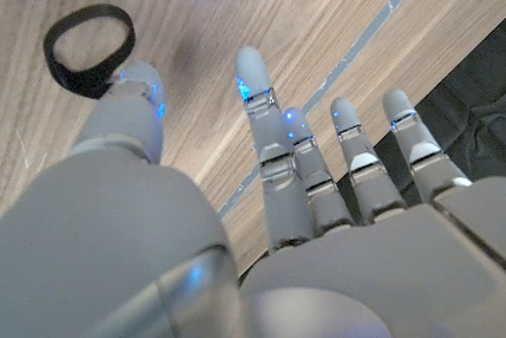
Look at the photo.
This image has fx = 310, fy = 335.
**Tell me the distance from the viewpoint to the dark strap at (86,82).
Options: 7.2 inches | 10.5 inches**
7.2 inches

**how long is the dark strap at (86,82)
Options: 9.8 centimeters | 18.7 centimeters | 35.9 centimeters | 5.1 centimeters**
5.1 centimeters

